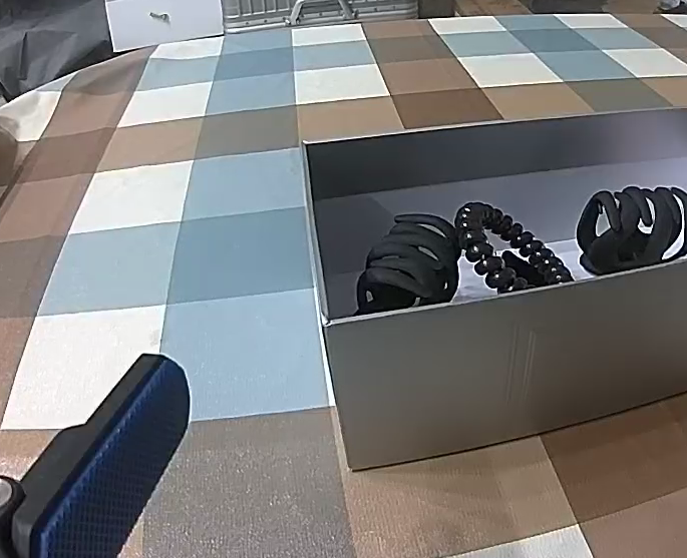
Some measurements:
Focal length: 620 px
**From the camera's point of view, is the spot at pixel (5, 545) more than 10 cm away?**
no

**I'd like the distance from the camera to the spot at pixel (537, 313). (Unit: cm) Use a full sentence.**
The camera sees the spot at pixel (537, 313) at a depth of 15 cm.

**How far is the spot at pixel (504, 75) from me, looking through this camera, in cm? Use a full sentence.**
The distance between the lens and the spot at pixel (504, 75) is 43 cm.

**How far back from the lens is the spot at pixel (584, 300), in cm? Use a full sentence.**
The distance from the camera to the spot at pixel (584, 300) comes out to 15 cm.

